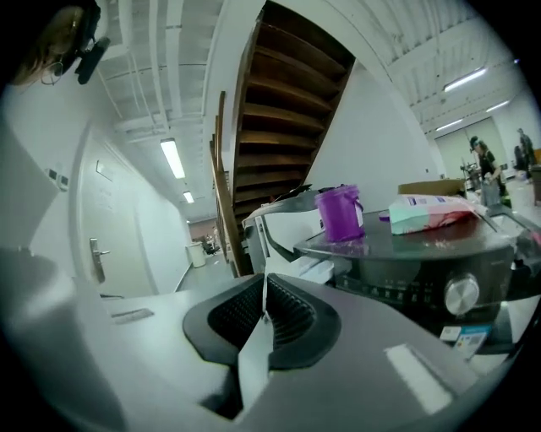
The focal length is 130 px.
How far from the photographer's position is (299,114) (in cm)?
128.1

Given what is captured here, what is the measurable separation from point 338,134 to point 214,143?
5.828 feet

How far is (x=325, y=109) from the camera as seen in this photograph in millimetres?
1274

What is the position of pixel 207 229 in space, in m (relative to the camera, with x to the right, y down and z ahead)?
(-2.165, 0.624, 4.266)

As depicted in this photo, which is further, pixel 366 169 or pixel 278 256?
pixel 366 169

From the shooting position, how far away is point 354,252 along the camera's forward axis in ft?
0.876

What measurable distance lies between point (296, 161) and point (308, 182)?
1.475 ft

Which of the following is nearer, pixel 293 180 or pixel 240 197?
pixel 240 197

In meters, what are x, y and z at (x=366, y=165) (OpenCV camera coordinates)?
(1.172, -0.560, 1.263)

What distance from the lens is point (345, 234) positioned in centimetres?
38.1

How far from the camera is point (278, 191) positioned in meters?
2.068

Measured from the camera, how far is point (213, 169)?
1.720 m

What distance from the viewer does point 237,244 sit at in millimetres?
1680

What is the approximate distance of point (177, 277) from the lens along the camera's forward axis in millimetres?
2171

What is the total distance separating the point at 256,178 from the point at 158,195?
2.307 m

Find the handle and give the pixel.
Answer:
(251, 355)

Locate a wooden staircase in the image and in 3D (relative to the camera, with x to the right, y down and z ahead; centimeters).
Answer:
(278, 110), at (10.6, -107.5, 114.1)

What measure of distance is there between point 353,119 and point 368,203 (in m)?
1.068

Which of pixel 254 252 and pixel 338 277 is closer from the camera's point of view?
pixel 338 277
